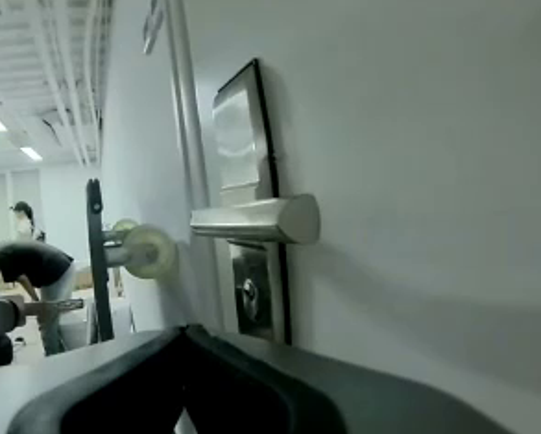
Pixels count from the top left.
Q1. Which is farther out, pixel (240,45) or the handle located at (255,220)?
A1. Pixel (240,45).

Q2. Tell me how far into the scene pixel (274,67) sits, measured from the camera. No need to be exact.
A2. 20 cm.

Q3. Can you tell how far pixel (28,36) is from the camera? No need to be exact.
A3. 132 cm.

